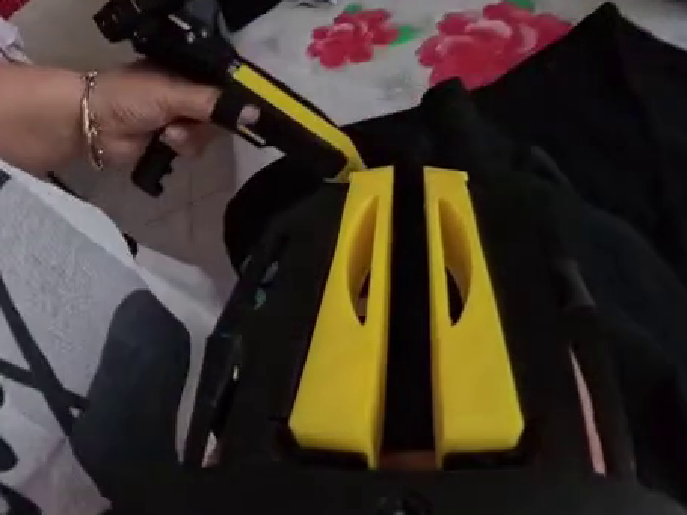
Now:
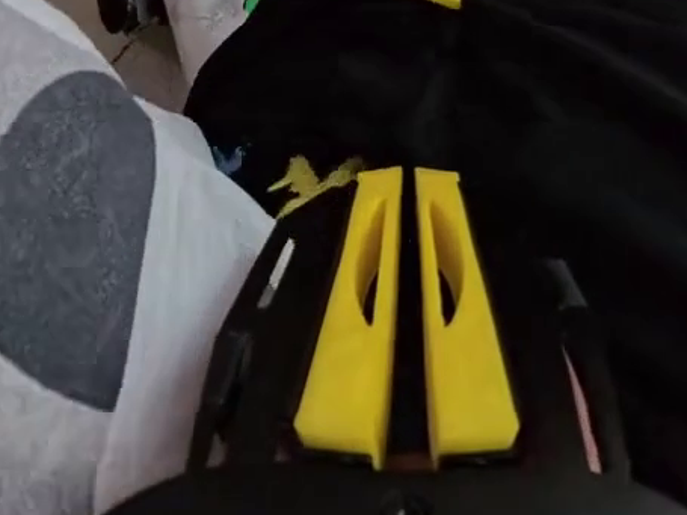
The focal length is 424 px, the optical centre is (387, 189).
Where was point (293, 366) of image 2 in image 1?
on the gripper
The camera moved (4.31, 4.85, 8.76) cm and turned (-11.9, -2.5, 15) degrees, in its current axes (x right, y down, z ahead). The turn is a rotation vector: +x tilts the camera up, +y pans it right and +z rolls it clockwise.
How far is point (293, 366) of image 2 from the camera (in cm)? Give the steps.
Match in image 1: it moves with the camera, so can't triangulate
Depth: about 6.9 cm
